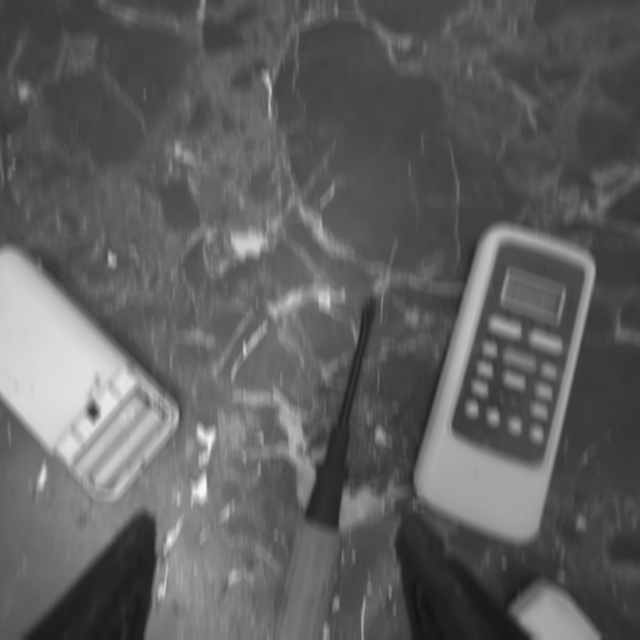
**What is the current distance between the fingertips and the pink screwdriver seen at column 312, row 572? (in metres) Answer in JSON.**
{"estimate_m": 0.081}

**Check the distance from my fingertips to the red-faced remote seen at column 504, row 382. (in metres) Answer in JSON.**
{"estimate_m": 0.133}

